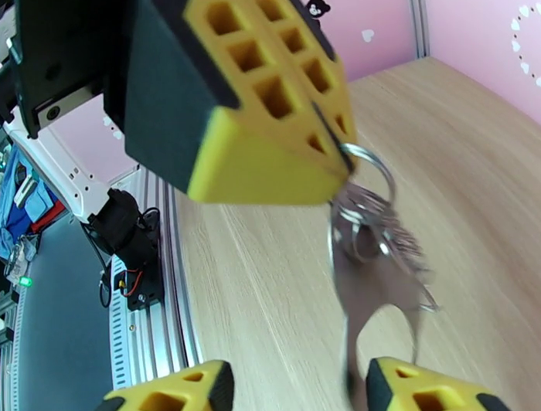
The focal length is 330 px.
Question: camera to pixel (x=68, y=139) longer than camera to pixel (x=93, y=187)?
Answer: yes

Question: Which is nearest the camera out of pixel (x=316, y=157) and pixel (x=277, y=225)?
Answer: pixel (x=316, y=157)

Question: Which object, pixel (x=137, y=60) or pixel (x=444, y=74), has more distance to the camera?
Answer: pixel (x=444, y=74)

